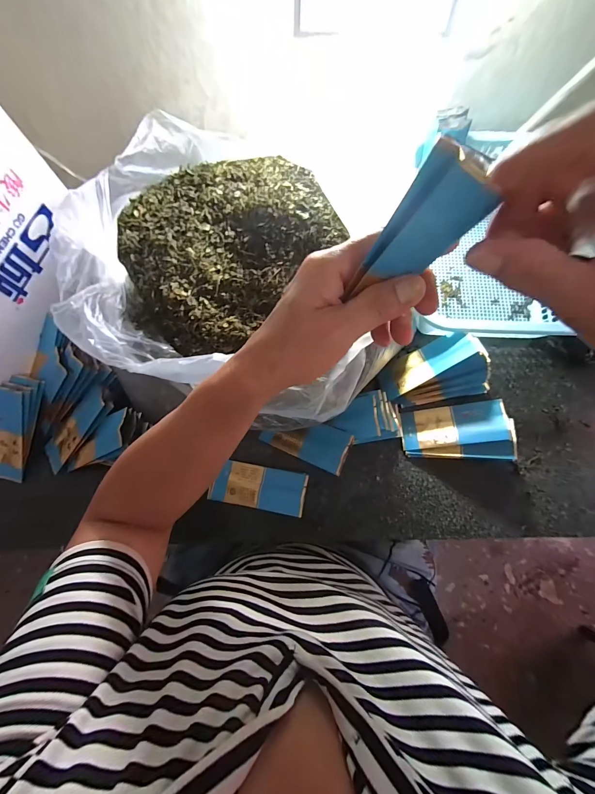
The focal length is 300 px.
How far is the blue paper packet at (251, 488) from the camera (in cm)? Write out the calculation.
Edges: (214, 481), (304, 497)
Physical span ≈ 12.4 cm
Apparent span = sqrt((304 - 214)^2 + (497 - 481)^2) = 91 px
Depth = focal length * physical span / apparent span = 300 * 12.4 / 91 = 40.9 cm
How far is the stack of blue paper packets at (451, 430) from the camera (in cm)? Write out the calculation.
Edges: (401, 431), (515, 431)
Physical span ≈ 15.5 cm
Apparent span = 515 - 401 = 114 px
Depth = focal length * physical span / apparent span = 300 * 15.5 / 114 = 40.8 cm
